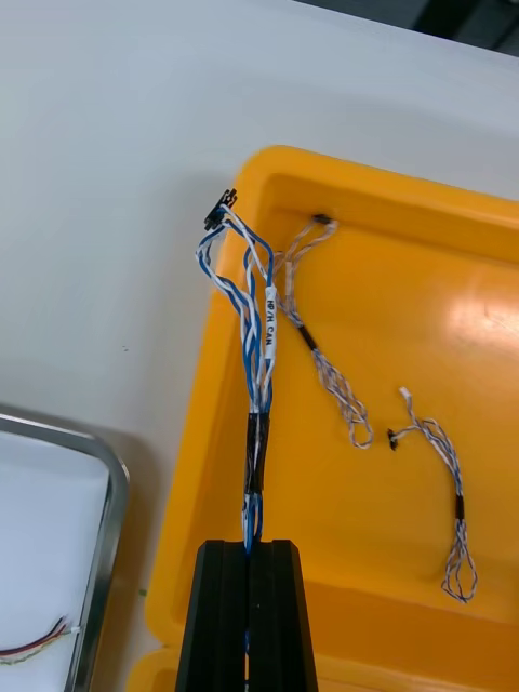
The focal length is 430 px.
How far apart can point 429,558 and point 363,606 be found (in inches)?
2.43

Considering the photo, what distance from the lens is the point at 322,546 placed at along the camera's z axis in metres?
0.32

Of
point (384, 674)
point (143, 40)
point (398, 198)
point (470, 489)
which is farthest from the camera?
point (470, 489)

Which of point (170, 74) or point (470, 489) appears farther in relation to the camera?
point (470, 489)

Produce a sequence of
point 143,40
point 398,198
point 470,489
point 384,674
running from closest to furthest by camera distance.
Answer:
point 398,198 → point 384,674 → point 143,40 → point 470,489

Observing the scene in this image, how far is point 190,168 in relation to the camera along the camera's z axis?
30.0 centimetres

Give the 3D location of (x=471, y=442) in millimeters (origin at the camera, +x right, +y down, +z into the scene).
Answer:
(164, 72, 314)

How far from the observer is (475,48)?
29.5 centimetres

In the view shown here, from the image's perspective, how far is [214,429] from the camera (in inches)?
10.40

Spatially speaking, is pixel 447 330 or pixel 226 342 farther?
pixel 447 330

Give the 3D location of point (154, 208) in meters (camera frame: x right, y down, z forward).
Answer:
(-0.068, -0.098, 0.303)

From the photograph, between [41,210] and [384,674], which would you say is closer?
[384,674]

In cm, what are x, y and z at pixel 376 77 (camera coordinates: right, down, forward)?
(8.9, -18.8, 29.6)

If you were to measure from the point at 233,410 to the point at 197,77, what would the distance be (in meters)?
0.24

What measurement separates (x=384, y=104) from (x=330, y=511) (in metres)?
0.30

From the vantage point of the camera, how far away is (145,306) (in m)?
0.31

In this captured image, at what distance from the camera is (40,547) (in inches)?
12.63

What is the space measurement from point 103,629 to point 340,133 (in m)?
0.41

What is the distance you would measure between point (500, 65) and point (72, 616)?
1.686 ft

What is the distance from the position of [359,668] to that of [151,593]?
13.8 cm

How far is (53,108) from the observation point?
296 mm

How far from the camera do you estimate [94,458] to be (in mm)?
313

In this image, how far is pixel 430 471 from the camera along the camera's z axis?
316mm
